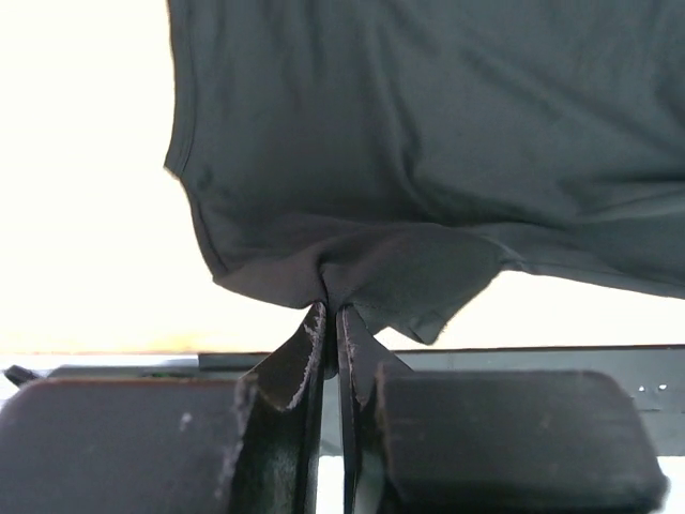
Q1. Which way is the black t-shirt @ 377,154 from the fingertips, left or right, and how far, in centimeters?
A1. Best guess: 2.8 cm to the right.

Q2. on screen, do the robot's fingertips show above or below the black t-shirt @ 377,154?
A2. The robot's fingertips appear below the black t-shirt @ 377,154 in the shot.

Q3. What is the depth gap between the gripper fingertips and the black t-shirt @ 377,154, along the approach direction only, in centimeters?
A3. 15.7 cm ahead.

